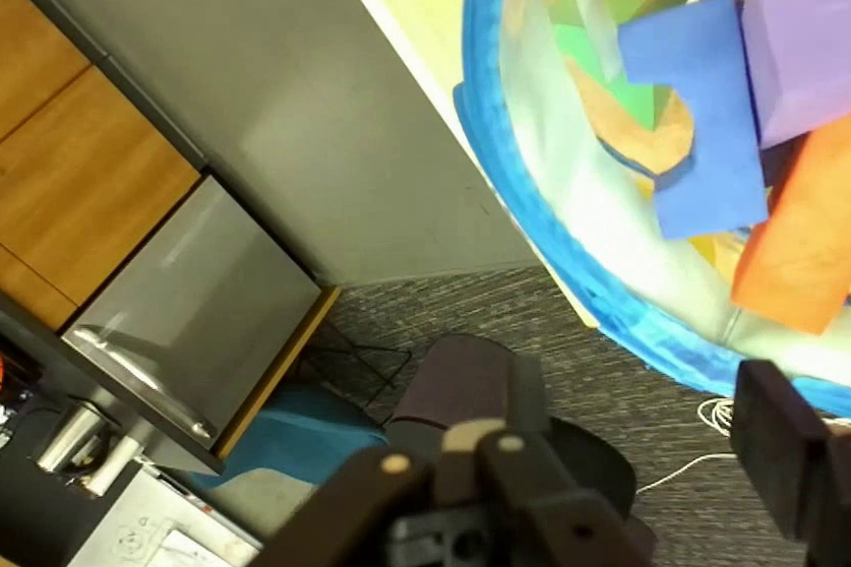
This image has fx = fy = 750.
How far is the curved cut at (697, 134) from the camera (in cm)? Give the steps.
Actual size ~ 8.2 cm
Opposite edges: (677, 7), (714, 233)
Size in pixels = sqrt((714 - 677)**2 + (233 - 7)**2) = 229 px
Depth = focal length * actual size / size in pixels = 750 * 8.2 / 229 = 26.9 cm
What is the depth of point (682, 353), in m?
0.303
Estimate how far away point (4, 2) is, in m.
2.082
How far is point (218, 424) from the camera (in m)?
2.355
